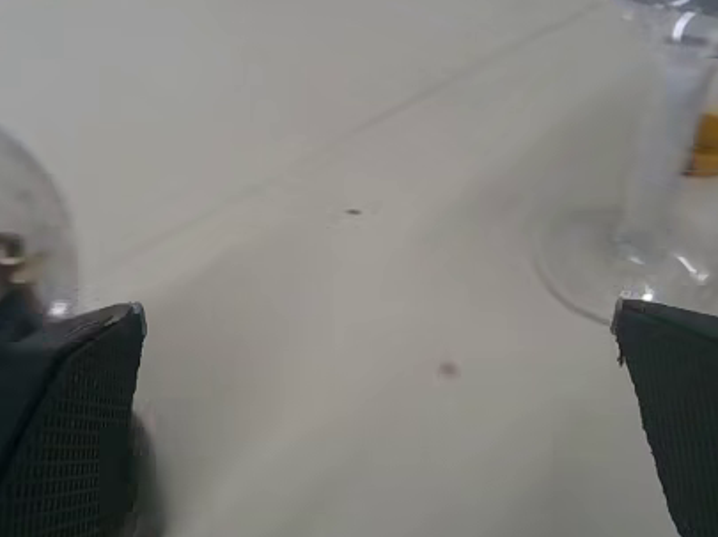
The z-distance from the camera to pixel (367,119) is thirty-four centimetres.
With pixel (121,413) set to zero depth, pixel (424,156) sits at twenty-two centimetres.
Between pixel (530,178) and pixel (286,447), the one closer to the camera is pixel (286,447).
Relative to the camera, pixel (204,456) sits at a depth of twenty centimetres.
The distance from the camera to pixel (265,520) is eighteen centimetres.
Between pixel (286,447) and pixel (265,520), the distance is two centimetres.
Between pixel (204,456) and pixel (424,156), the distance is seventeen centimetres.
